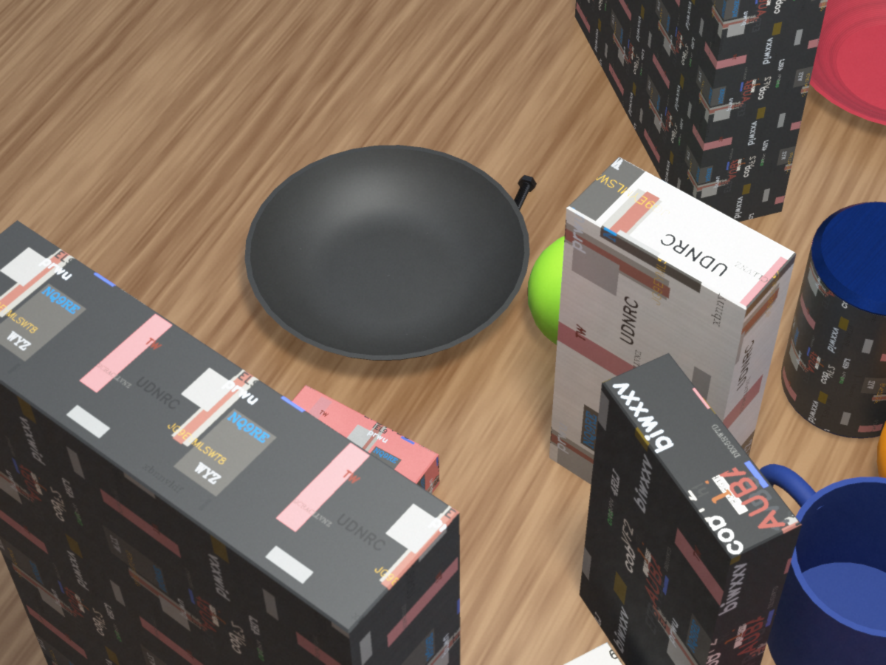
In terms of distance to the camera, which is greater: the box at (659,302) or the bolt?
The bolt
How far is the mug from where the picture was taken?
About 32.9 in
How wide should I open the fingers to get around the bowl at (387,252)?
About 6.2 in
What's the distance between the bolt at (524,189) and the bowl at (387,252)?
About 3.6 in
